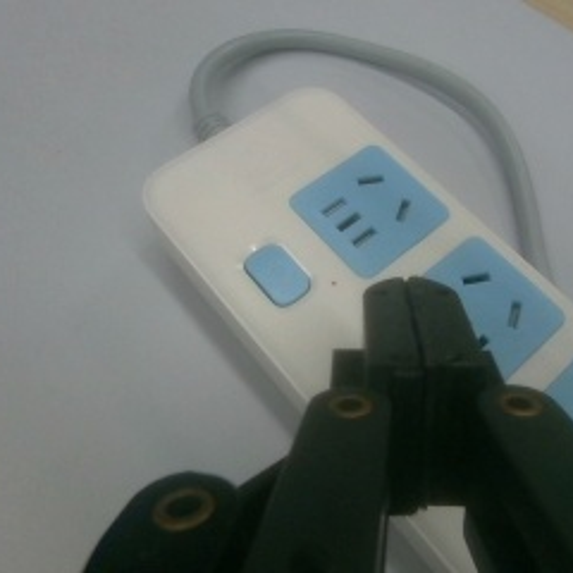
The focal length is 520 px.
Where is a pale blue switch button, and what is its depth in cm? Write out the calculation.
Pixel: (273, 268)
Edge pixels: (257, 251), (297, 296)
Size in pixels = √((297 - 257)² + (296 - 251)²) = 60 px
Real size ≈ 1.7 cm
Depth = focal length · real size / size in pixels = 520 · 1.7 / 60 = 14.7 cm
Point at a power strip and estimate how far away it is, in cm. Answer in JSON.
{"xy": [299, 211], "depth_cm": 14.6}
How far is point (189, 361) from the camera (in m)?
0.15
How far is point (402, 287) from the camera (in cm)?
11.3
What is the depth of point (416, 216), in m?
0.15
